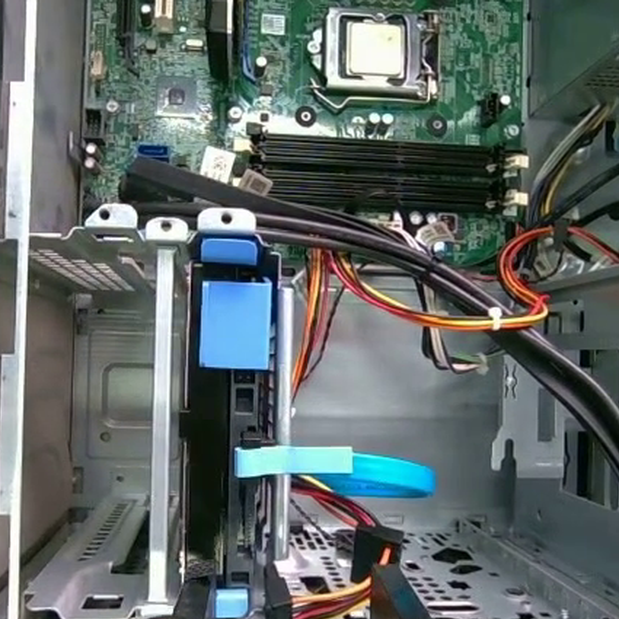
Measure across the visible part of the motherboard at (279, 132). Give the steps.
Actual size ≈ 24.5 cm
Endpoints: (83, 132), (522, 132)
Size in pixels = 522 - 83 = 439 px
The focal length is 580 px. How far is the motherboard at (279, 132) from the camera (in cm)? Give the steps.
Depth = focal length × actual size / size in pixels = 580 × 24.5 / 439 = 32.4 cm
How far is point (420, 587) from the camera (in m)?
0.249
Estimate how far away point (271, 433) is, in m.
0.183
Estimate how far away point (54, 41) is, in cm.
24.6
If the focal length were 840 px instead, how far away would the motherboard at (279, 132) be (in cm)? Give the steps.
Depth = focal length × actual size / size in pixels = 840 × 24.5 / 439 = 46.9 cm
